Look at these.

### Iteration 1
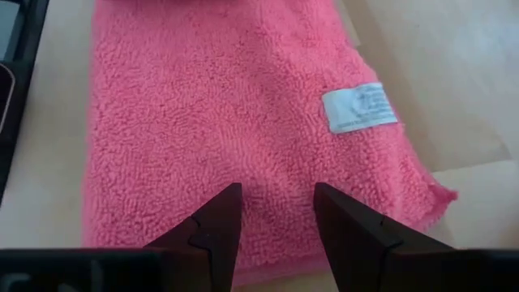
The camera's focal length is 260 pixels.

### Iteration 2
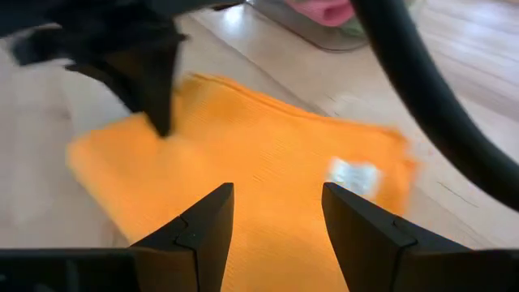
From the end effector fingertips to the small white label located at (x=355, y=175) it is 3 inches.

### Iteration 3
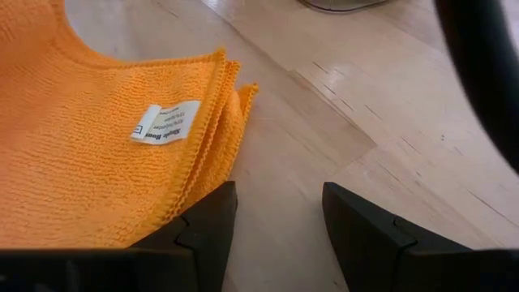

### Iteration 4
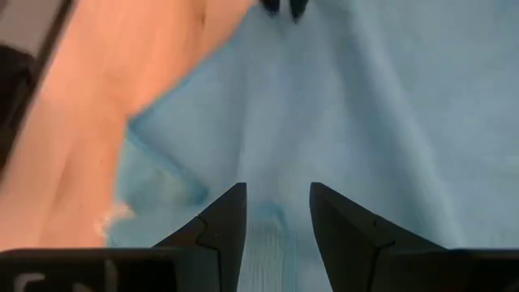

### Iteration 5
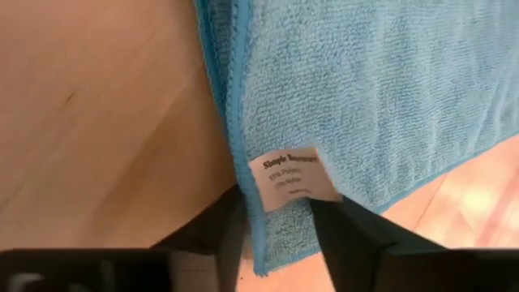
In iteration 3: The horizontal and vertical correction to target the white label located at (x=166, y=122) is 2 inches left and 1 inch up.
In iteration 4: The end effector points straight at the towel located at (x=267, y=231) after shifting 0 inches left and 2 inches down.
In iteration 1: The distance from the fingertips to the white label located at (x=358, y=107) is 2 inches.
